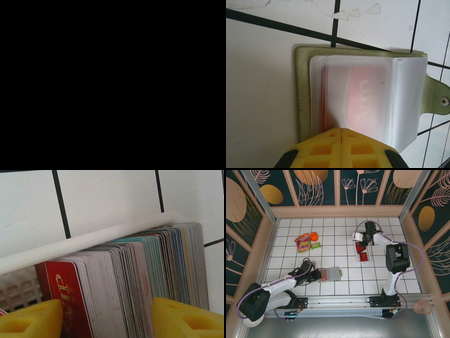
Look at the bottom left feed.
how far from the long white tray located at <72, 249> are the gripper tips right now It's 6.0 centimeters.
